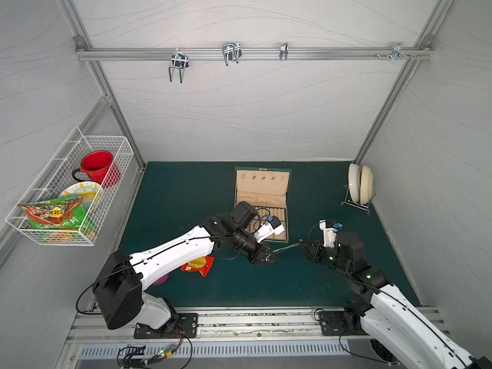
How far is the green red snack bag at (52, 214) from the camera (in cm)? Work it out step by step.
Edge pixels: (51, 199), (53, 228)
Physical size ≈ 7.2 cm
Size in pixels = √((53 - 51)² + (228 - 199)²) = 29 px
Focal length ≈ 230 px
Distance from the camera = focal length × physical size / size in pixels = 230 × 7.2 / 29 = 57.1 cm
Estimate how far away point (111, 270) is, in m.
0.434
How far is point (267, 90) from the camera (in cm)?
95.1
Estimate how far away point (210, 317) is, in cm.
78.0
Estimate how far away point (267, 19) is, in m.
0.762
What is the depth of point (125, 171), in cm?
77.1
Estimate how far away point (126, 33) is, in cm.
79.5
